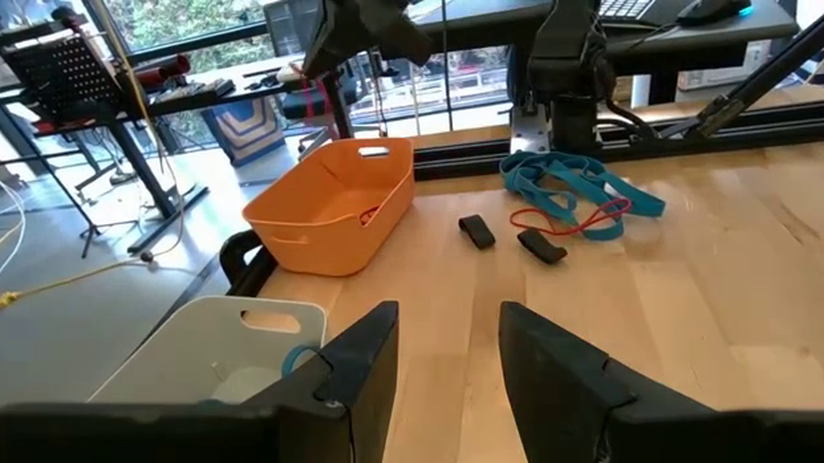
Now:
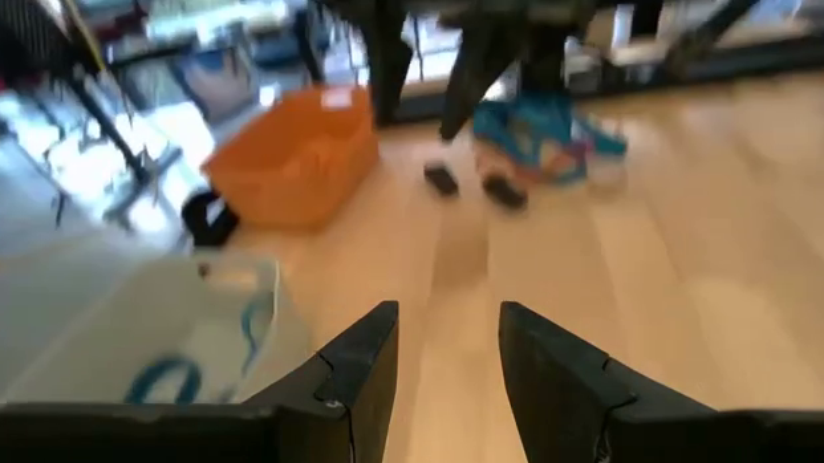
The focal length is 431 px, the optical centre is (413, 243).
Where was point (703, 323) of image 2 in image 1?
[757, 391]
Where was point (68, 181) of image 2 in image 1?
[97, 214]
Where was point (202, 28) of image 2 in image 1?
[237, 78]
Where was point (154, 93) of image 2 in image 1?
[185, 137]
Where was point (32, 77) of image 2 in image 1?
[79, 119]
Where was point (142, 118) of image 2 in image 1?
[173, 160]
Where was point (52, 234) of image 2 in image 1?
[78, 265]
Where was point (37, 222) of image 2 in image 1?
[65, 253]
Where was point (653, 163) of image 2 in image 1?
[690, 224]
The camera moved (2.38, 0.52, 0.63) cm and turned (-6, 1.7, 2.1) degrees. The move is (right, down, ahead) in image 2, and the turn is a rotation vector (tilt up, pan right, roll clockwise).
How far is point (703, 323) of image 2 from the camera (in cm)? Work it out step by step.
Same point in image 1: (757, 391)
Lens distortion: small
Corrected for the turn = (757, 391) rotated by (6, -1.7, -2.1) degrees = (732, 328)
Parallax in x = 732 - 703 = 29 px
Pixels from centre = 732 - 413 = 319 px
Depth = (focal length * move right - pixels from centre * move ahead) / parallax = (431 * 2.38 - 319 * 0.63) / 29 = (1025.78 - 200.97) / 29 = 824.81 / 29 = 28.4 cm
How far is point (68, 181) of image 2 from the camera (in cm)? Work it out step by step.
Same point in image 1: (97, 214)
Lens distortion: small
Corrected for the turn = (97, 214) rotated by (6, -1.7, -2.1) degrees = (71, 179)
Parallax in x = 71 - 68 = 3 px, too small to triangulate
Depth: about 300.6 cm
